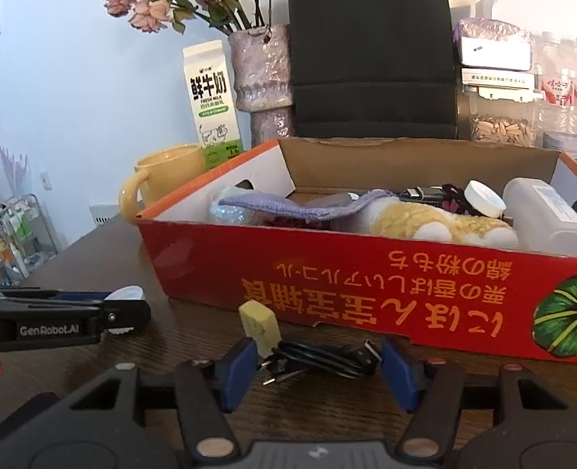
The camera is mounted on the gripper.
From the lens, the plush toy at 435,224 is about 180mm away.
Measured from the camera, the red box at 412,294 is 167mm away.
Comparing the purple cloth at 290,209 with point 545,249, the nearer to the camera is point 545,249.
Along the camera's viewing axis, the white bottle at 549,217 is 165mm out.
Comparing point 554,167 with point 472,386, the nearer to the camera is point 472,386.
The front-to-back separation from point 433,319 back to point 306,79 is 359mm.
Point 235,420 lies at roughly 158mm from the camera.
The straight-line distance between the red box at 412,294 and the white bottle at 549,217 is 101mm.
